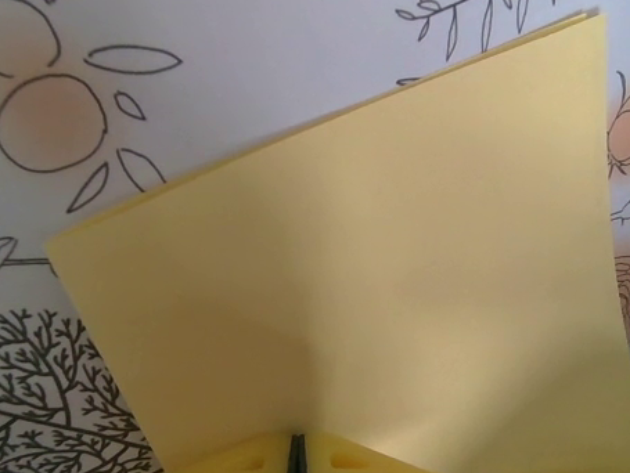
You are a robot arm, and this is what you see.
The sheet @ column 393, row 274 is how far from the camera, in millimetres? roughly 90 millimetres
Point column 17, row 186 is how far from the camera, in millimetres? roughly 63 millimetres
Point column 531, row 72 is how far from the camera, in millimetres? roughly 93 millimetres
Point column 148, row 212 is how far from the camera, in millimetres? roughly 70 millimetres
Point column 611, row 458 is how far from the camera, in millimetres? roughly 133 millimetres
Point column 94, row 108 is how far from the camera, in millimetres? roughly 65 millimetres
